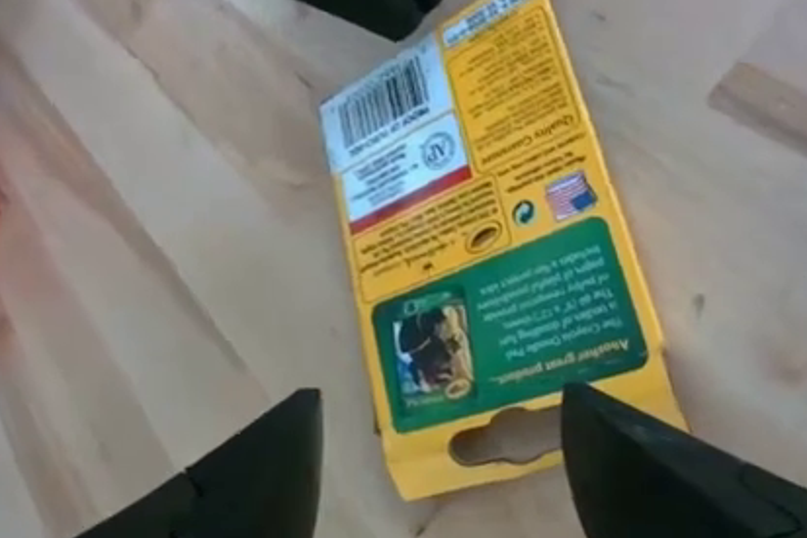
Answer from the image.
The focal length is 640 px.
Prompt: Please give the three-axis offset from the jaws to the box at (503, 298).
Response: Right by 0.6 inches, up by 0.3 inches and forward by 1.6 inches

